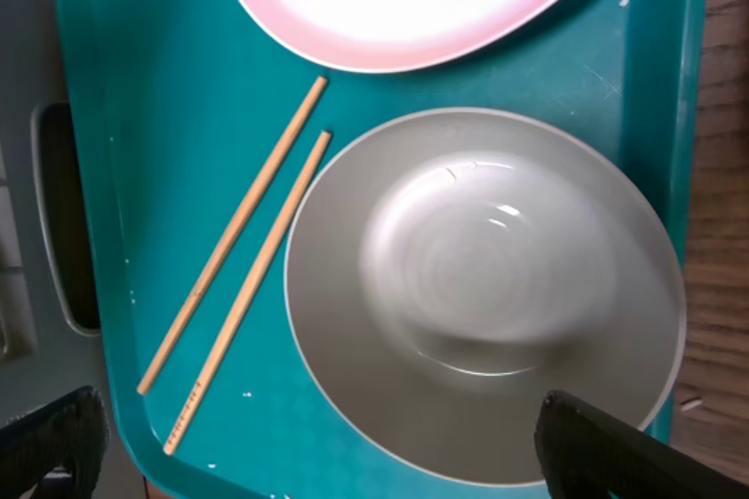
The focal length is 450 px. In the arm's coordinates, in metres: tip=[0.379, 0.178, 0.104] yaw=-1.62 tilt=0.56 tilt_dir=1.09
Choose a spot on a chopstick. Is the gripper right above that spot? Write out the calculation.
Chopstick: at (272, 164)
Going straight down, the gripper lands at: (447, 289)
Offset right in the picture: about -0.090 m
Offset up in the picture: about 0.049 m
Picture right, in the arm's axes = (cos(yaw), sin(yaw)) = (cos(-1.62), sin(-1.62)) = (-0.049, -0.999)
Picture up, in the arm's axes = (-sin(yaw), cos(yaw)) = (0.999, -0.049)
Move = offset right * picture right + offset up * picture up = -0.090 * (-0.049, -0.999) + 0.049 * (0.999, -0.049) = (0.053, 0.088) m
Target = tip + move = (0.379, 0.178) + (0.053, 0.088) = (0.432, 0.266) m
Distance to move = sqrt(0.053^2 + 0.088^2) = 0.103 m
Lined up (within 0.02 m)? 0.103 >= 0.02, so no
